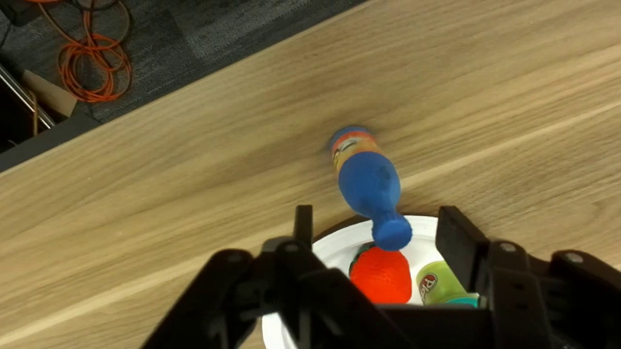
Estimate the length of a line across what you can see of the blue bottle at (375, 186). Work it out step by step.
Real size ≈ 3.0 cm
Opposite edges: (346, 201), (397, 175)
Size in pixels = √((397 - 346)² + (201 - 175)²) = 57 px
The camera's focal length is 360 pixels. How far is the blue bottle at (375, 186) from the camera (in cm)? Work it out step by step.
Depth = focal length · real size / size in pixels = 360 · 3.0 / 57 = 18.9 cm
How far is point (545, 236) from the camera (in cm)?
29.6
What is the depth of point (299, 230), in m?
0.137
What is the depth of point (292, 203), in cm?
27.0
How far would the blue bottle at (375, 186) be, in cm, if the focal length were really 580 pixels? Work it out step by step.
Depth = focal length · real size / size in pixels = 580 · 3.0 / 57 = 30.5 cm
